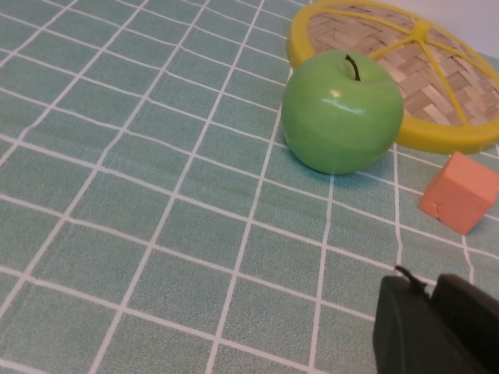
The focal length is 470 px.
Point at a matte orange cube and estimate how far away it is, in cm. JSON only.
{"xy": [460, 195], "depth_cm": 30.7}
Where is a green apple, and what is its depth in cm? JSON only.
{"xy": [342, 103], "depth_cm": 28.3}
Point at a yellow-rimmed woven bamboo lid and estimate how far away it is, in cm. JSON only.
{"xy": [456, 92], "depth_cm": 40.4}
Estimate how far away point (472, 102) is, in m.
0.407
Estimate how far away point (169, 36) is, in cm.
39.7
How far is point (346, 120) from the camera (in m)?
0.285
